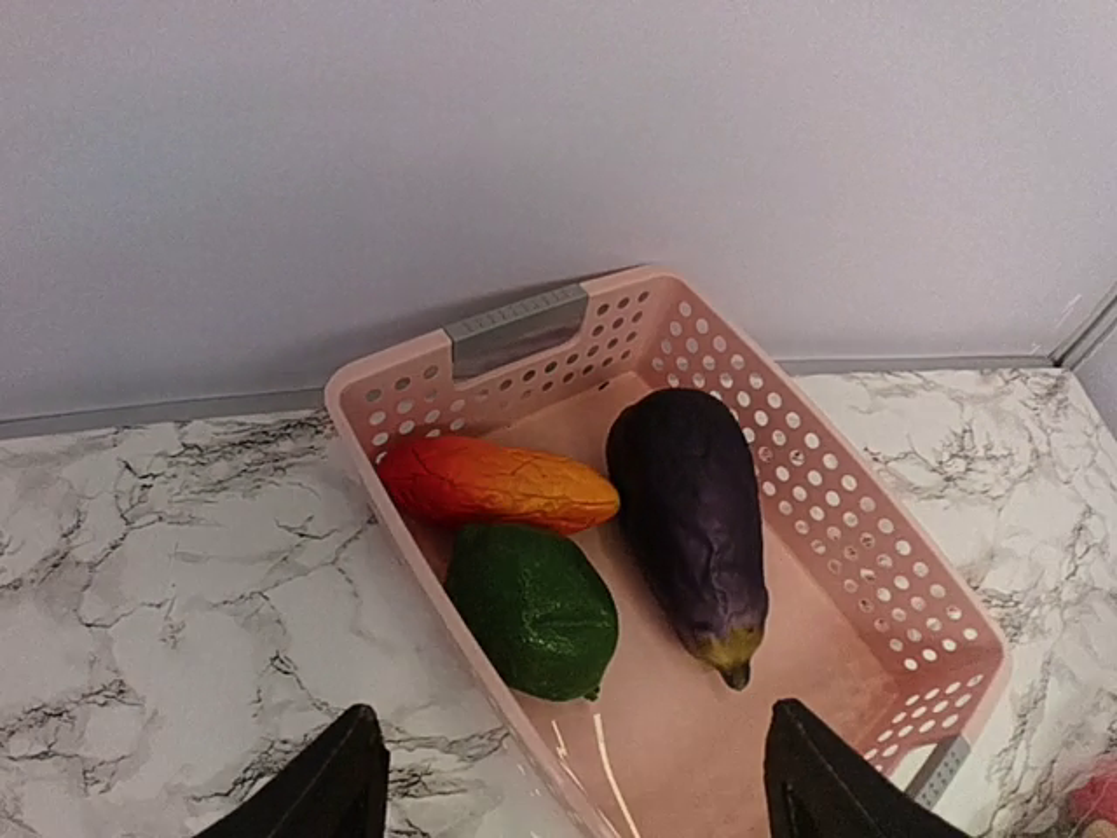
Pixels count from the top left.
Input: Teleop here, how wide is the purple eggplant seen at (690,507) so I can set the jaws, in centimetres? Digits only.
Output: 6.4
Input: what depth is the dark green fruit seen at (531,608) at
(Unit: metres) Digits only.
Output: 0.219
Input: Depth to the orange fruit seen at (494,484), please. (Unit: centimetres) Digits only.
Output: 25.5
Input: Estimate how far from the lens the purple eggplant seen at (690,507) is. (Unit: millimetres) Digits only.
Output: 260
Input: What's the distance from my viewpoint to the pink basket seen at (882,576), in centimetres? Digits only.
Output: 27.7
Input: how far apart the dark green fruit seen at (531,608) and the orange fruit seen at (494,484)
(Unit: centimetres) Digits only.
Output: 6.0
